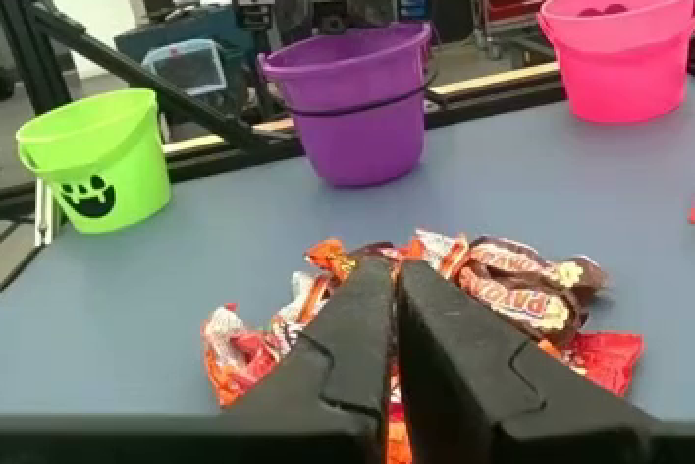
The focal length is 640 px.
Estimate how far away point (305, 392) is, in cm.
6.1
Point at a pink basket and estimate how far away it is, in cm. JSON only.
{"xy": [619, 22], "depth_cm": 58.0}
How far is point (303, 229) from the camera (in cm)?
56.5
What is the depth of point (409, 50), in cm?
55.9
